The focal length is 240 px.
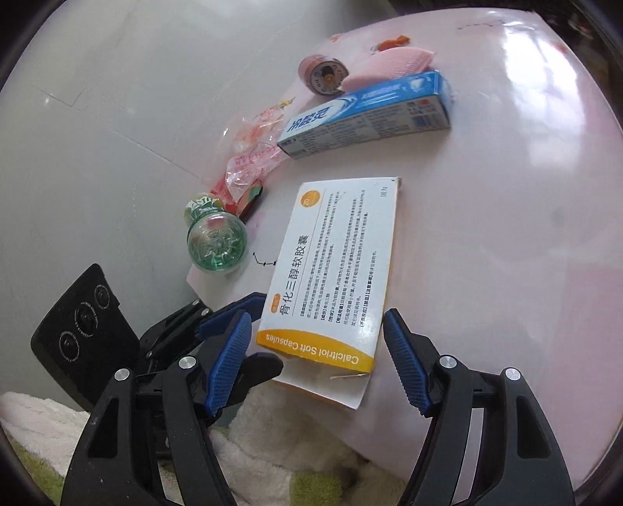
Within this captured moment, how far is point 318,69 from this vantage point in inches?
9.71

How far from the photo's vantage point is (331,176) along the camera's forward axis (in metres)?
0.219

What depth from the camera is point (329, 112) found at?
0.208 m

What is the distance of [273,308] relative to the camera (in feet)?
0.448

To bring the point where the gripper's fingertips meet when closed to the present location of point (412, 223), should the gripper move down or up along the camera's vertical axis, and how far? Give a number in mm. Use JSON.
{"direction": "up", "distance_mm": 59}

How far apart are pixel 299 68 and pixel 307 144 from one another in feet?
0.559

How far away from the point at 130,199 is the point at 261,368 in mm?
476

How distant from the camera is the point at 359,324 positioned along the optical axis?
123 millimetres

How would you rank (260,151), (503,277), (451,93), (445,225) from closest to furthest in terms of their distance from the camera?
1. (503,277)
2. (445,225)
3. (451,93)
4. (260,151)

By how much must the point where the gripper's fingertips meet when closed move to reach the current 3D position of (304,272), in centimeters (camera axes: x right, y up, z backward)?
(-0.9, 2.8, -0.2)

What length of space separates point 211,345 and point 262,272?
0.506ft

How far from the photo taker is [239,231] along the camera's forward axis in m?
0.243

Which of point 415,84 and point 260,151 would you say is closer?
point 415,84

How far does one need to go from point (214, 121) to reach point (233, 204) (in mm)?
262

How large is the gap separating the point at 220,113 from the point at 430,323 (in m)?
0.555

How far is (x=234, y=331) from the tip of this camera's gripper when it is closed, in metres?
0.051

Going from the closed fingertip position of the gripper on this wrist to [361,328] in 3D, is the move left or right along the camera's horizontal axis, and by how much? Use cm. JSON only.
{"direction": "right", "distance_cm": 2.2}

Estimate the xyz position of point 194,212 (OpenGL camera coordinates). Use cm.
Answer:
(-17.1, 6.2, -28.9)

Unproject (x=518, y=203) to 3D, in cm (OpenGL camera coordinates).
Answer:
(11.5, 3.1, -9.9)

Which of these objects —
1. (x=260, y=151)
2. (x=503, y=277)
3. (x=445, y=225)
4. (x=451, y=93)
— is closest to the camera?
(x=503, y=277)

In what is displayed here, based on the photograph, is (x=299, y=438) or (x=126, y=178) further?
(x=126, y=178)

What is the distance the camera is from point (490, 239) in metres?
0.107

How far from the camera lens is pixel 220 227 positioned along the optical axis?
0.743ft

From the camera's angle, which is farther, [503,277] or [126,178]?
[126,178]

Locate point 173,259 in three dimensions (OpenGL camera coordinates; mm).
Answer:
(-320, -4, -450)

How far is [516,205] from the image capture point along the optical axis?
0.100m

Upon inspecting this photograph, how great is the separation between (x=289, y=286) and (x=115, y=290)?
489mm
